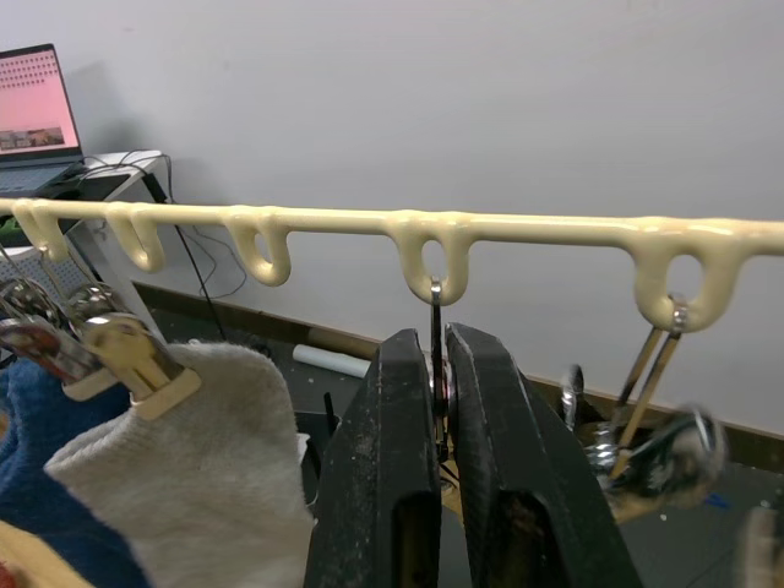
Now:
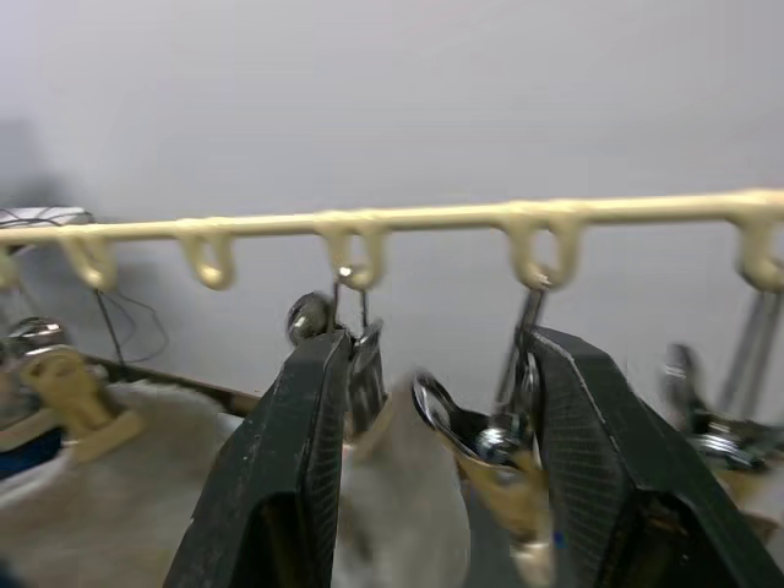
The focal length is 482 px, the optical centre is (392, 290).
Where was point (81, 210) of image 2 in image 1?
[159, 152]
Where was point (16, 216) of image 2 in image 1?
[103, 161]
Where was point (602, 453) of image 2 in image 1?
on the gripper
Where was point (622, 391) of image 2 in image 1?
on the gripper
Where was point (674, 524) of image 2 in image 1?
on the gripper
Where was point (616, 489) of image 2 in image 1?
on the gripper
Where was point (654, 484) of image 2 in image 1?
on the gripper
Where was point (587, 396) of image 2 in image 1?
on the gripper
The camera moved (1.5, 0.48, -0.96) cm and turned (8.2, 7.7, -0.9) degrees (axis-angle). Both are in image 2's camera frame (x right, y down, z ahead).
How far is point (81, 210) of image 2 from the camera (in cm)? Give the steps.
Match in image 1: (159, 152)
Lens distortion: small
With the camera's turn undone = (159, 152) rotated by (-8.2, -7.7, 0.9) degrees = (84, 212)
Parallax in x = 84 − 81 = 3 px, too small to triangulate
Depth ≈ 93.8 cm
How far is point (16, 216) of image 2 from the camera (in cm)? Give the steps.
Match in image 1: (103, 161)
Lens distortion: small
With the camera's turn undone = (103, 161) rotated by (-8.2, -7.7, 0.9) degrees = (19, 219)
Parallax in x = 19 − 16 = 3 px, too small to triangulate
Depth ≈ 91.4 cm
